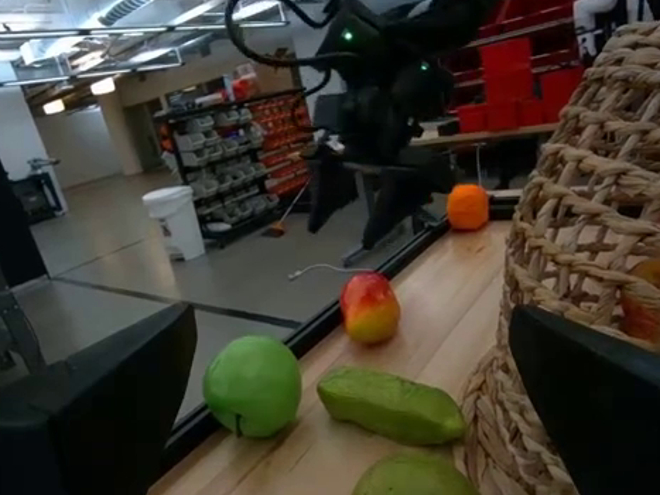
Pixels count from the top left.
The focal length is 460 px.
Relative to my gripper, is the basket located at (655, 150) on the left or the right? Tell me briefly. Right, as far as I can tell.
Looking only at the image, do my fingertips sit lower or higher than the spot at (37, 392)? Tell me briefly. The fingertips are higher in the image.
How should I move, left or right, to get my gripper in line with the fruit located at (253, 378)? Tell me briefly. Left, no doubt.
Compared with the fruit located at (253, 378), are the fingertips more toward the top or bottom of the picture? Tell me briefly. The fingertips are closer to the top edge than the fruit located at (253, 378).
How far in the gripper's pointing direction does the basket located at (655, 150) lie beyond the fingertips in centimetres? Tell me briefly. 9.3 cm.
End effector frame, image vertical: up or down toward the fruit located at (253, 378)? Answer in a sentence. Nudge it down.
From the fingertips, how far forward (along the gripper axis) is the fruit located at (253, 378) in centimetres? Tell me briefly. Still 21.1 cm.
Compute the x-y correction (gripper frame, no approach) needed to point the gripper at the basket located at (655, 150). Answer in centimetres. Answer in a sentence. Move 12.7 cm to the right and 3.0 cm up.
